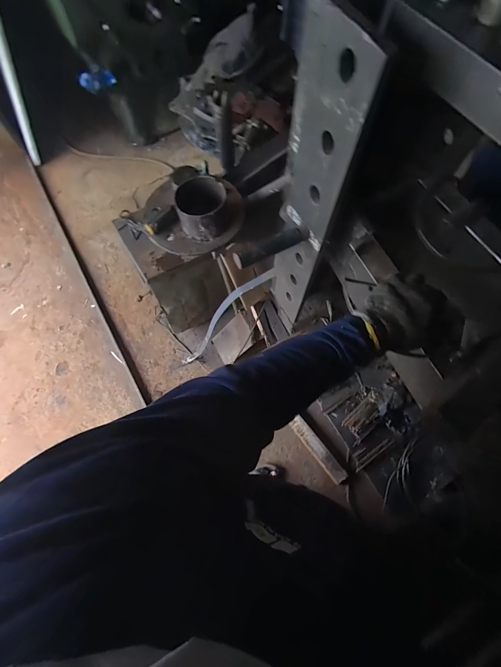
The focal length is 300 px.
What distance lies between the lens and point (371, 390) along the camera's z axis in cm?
100.4

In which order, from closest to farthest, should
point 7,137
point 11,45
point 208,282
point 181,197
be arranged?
point 181,197 < point 208,282 < point 11,45 < point 7,137

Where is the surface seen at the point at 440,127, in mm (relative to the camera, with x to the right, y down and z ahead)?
(358, -389, 560)

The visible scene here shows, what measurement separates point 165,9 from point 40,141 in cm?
106.8

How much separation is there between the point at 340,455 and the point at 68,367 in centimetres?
137.6

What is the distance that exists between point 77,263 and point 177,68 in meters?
1.262

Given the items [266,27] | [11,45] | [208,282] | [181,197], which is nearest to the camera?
[181,197]

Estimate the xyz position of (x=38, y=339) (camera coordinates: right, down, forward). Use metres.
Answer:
(-1.148, 0.030, 1.612)

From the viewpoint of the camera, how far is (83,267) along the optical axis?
1.689 m

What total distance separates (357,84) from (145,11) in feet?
5.840

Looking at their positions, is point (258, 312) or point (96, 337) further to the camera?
point (96, 337)

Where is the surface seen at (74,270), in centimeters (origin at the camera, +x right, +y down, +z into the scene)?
(-100.0, -35.7, 168.5)

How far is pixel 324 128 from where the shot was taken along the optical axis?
42.7 cm

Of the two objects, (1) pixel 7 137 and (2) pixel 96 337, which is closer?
(2) pixel 96 337

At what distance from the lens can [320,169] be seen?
1.575 feet

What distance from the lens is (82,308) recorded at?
63.59 inches

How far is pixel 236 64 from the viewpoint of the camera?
31.79 inches

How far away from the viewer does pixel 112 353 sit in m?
1.527

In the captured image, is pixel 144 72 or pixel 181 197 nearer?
pixel 181 197

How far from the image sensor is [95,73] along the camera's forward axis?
5.345ft

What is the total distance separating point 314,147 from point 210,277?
2.662 feet

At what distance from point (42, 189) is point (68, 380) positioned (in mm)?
1269

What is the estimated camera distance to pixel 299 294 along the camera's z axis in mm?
795
